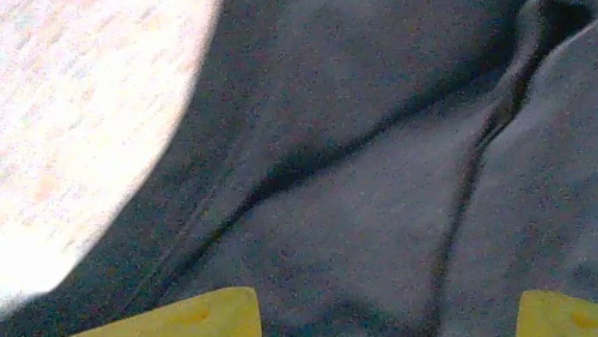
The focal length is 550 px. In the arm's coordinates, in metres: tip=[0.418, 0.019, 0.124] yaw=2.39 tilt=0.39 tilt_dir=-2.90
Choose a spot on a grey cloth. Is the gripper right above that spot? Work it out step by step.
Grey cloth: pixel (528, 61)
Going straight down, the gripper lands at: (322, 167)
Offset right in the image: about 0.078 m
Offset up in the image: about 0.038 m
Image right, in the arm's axes = (cos(yaw), sin(yaw)) = (cos(2.39), sin(2.39)) = (-0.731, 0.683)
Image up, in the arm's axes = (-sin(yaw), cos(yaw)) = (-0.683, -0.731)
Move = offset right * image right + offset up * image up = 0.078 * (-0.731, 0.683) + 0.038 * (-0.683, -0.731) = (-0.083, 0.025) m
New position = tip + move = (0.418, 0.019) + (-0.083, 0.025) = (0.335, 0.044) m
Length of the move = sqrt((-0.083)^2 + 0.025^2) = 0.087 m
Lined up (within 0.02 m)? 0.087 >= 0.02, so no
